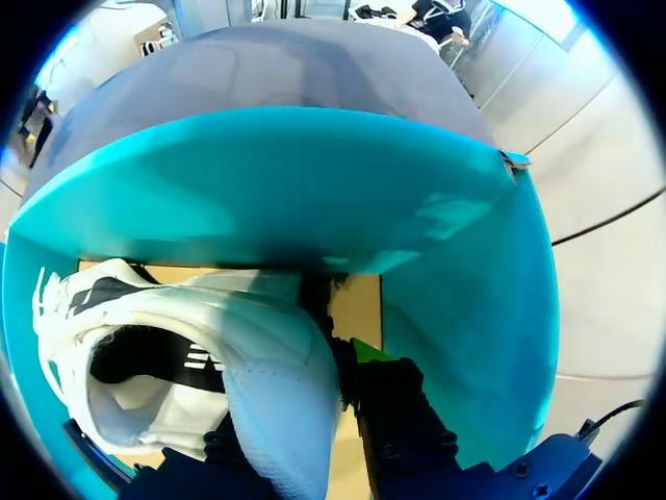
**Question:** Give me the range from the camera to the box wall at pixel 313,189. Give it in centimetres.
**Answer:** Approximately 5.7 cm.

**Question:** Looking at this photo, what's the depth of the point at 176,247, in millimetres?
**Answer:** Approximately 103 mm.

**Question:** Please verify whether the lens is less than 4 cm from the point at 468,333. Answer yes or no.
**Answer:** No.

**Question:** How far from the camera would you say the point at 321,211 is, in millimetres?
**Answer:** Approximately 69 mm.

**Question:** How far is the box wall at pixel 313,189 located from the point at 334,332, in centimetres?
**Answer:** Approximately 12.5 cm.

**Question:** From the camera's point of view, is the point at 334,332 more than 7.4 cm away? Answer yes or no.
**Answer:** Yes.

